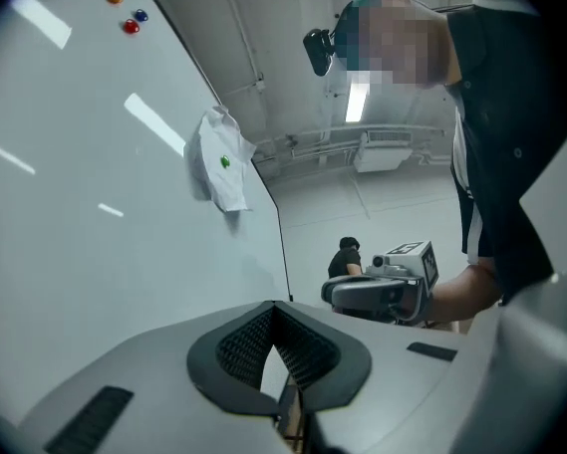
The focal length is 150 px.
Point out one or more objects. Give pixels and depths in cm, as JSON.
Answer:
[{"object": "paper", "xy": [219, 169], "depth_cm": 31.1}]

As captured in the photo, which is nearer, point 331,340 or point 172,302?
point 331,340

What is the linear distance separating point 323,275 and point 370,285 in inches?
87.90

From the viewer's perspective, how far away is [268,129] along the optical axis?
193.2cm

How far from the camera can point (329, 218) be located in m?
2.507

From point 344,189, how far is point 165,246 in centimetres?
287.8

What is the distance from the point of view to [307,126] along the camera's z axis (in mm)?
1990

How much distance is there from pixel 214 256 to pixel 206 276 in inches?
1.64

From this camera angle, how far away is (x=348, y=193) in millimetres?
2606

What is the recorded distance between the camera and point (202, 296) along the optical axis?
0.190 m

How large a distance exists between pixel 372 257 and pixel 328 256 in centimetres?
70.7

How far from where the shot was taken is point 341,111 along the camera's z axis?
5.991ft

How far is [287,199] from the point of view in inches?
107.47

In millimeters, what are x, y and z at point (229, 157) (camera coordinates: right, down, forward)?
(-148, -194, 381)

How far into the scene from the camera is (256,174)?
64.5cm

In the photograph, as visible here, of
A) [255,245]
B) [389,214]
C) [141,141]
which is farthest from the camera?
[389,214]

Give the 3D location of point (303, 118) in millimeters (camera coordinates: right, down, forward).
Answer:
(303, -1524, 1851)

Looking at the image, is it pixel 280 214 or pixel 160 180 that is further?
pixel 280 214
